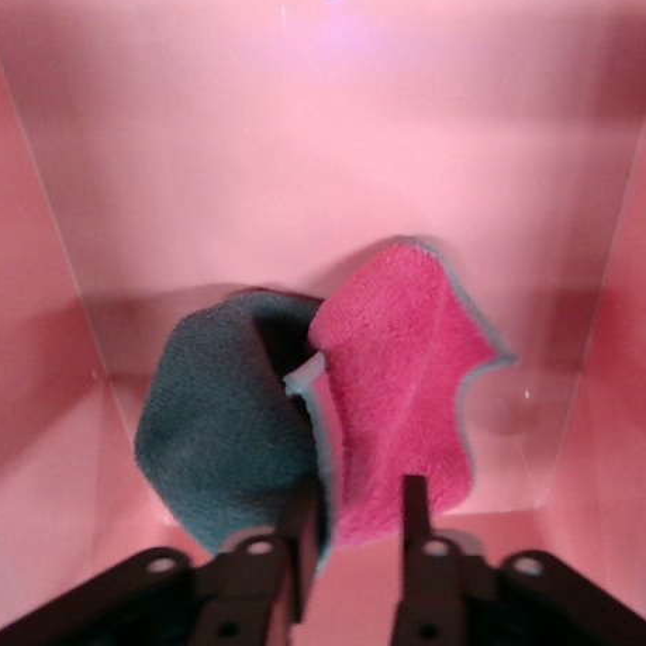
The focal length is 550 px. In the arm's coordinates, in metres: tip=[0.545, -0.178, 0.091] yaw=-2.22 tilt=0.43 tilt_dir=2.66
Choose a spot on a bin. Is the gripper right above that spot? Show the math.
Bin: pixel (615, 147)
Spot straight below the gripper: (363, 448)
Offset right in the image ≈ 0.099 m
Offset up in the image ≈ 0.084 m
Image right, in the arm's axes = (cos(yaw), sin(yaw)) = (cos(-2.22), sin(-2.22)) = (-0.605, -0.797)
Image up, in the arm's axes = (-sin(yaw), cos(yaw)) = (0.797, -0.605)
Move = offset right × image right + offset up × image up = 0.099 × (-0.605, -0.797) + 0.084 × (0.797, -0.605) = (0.007, -0.130) m
New position = tip + move = (0.545, -0.178) + (0.007, -0.130) = (0.552, -0.308) m
Length of the move = √(0.007² + (-0.130)²) = 0.130 m
Lined up (within 0.02 m)? 0.130 ≥ 0.02, so no
